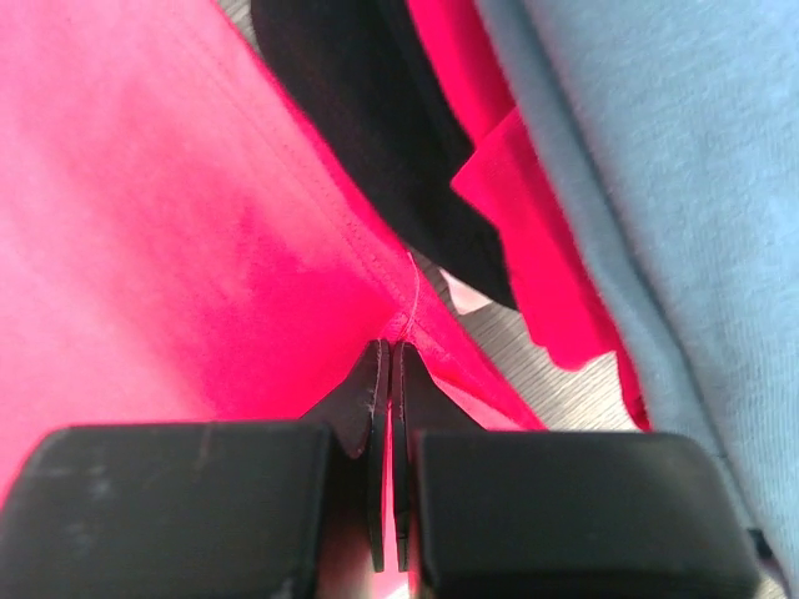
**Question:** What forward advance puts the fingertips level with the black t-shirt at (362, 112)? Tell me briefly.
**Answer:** Around 50 mm to go.

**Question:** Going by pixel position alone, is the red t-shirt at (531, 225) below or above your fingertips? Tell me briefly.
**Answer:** In the image, the red t-shirt at (531, 225) is above the fingertips.

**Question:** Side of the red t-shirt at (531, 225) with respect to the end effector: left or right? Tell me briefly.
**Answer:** Right, no doubt.

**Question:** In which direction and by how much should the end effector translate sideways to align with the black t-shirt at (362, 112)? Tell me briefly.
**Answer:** Estimate: 9 mm left.

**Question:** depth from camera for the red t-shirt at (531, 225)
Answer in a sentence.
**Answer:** Its depth is about 107 mm.

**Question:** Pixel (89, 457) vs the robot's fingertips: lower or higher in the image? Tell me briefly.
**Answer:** In the image, pixel (89, 457) appears lower than the robot's fingertips.

